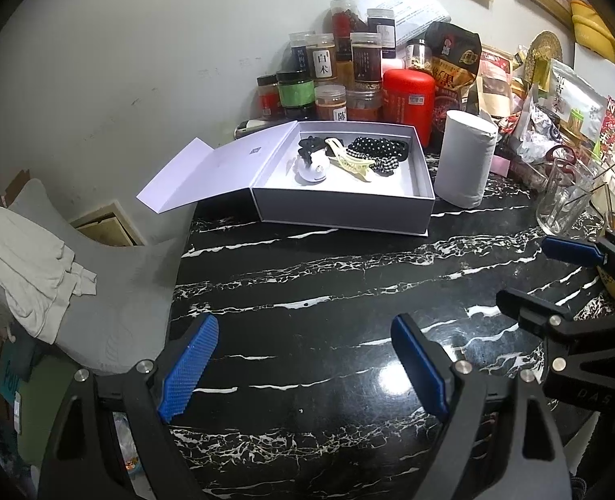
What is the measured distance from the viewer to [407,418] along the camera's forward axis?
0.563 ft

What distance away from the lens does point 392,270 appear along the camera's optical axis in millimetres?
275

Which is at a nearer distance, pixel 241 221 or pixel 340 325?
pixel 340 325

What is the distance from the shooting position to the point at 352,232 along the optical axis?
0.316m

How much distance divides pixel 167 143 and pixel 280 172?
38.5 centimetres

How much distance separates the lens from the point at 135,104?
1.400 feet

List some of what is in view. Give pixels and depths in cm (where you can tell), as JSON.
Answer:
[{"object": "white paper roll", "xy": [467, 160], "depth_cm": 27.8}, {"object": "black clip", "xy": [310, 143]}, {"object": "red canister", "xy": [407, 99], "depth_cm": 37.0}, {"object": "white round case", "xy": [314, 170], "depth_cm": 37.5}, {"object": "black marble table", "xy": [314, 277], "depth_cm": 27.7}, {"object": "open lavender box", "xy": [342, 212], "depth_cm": 30.1}]

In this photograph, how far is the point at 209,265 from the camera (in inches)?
11.68

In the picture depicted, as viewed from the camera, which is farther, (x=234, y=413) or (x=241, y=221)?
(x=241, y=221)

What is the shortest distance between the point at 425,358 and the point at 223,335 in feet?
0.692

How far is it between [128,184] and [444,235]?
777 mm

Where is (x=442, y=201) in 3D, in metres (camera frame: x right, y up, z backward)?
(0.210, 0.075, -0.344)

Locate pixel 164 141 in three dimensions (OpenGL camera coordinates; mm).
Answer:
(-371, 281, -527)

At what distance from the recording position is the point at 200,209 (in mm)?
372

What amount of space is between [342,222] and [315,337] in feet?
0.488

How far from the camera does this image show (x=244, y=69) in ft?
1.500

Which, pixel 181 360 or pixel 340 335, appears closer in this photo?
pixel 181 360

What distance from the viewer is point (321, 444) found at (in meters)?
0.164
